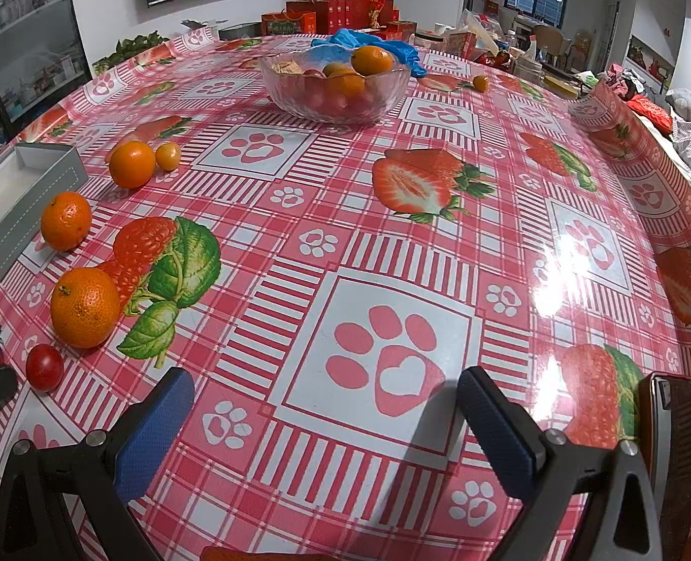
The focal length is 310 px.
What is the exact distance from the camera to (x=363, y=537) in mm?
78

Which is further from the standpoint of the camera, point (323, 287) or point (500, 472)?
point (323, 287)

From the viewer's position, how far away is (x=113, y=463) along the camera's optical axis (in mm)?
49

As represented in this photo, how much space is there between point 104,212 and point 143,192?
1.28 inches

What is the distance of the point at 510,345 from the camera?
0.405 feet

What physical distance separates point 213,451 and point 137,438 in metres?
0.038

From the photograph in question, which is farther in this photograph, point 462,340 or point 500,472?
point 462,340

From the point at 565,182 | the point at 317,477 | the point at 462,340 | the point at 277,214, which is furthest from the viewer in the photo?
the point at 565,182

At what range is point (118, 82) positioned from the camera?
1.070ft

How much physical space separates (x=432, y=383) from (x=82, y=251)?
0.208 meters

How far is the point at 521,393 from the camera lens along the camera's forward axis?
11.0 centimetres

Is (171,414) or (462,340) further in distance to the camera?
(462,340)

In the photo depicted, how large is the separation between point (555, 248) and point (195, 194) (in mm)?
227

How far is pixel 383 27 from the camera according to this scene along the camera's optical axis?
2039mm

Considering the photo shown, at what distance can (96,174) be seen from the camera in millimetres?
193

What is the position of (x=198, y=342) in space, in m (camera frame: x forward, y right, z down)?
(0.117, -0.061, 0.026)

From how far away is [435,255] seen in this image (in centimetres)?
15.1

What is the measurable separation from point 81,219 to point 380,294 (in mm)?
180

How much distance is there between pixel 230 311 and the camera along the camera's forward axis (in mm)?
127

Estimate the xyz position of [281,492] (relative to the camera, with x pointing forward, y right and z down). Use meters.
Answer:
(0.087, -0.020, 0.072)

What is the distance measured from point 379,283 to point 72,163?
0.827 feet

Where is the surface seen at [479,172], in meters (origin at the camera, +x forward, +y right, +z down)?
(0.201, 0.097, -0.077)

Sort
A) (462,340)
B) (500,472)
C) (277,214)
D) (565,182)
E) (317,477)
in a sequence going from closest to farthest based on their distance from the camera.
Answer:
1. (500,472)
2. (317,477)
3. (462,340)
4. (277,214)
5. (565,182)
